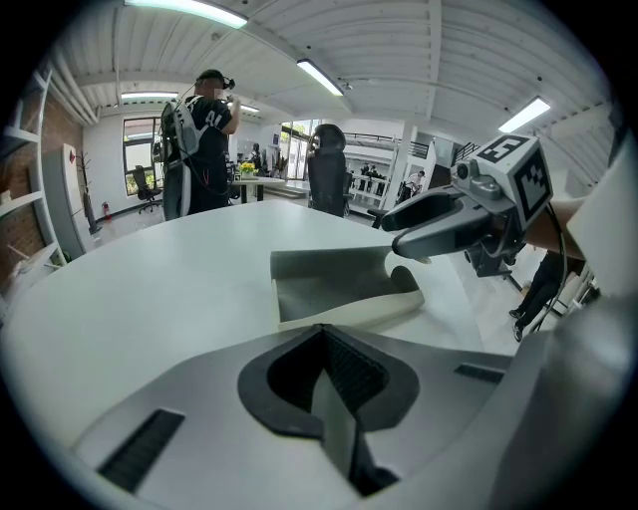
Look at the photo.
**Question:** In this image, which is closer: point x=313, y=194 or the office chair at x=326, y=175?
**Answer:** The office chair at x=326, y=175 is in front.

